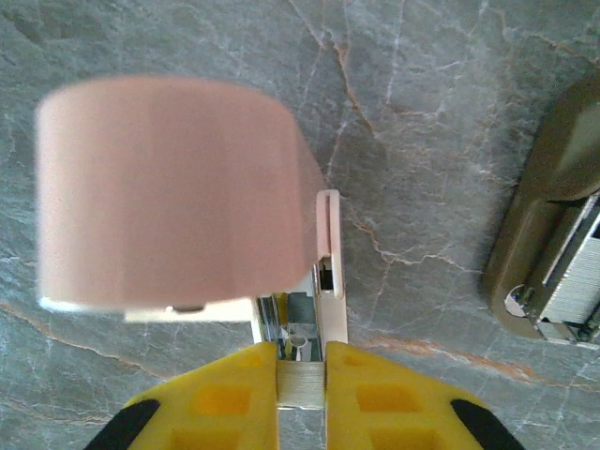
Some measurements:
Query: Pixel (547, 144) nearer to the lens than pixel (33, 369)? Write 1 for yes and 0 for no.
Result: 1
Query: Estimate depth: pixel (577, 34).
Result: 3.1 inches
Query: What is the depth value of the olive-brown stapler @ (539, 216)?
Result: 3.3 inches
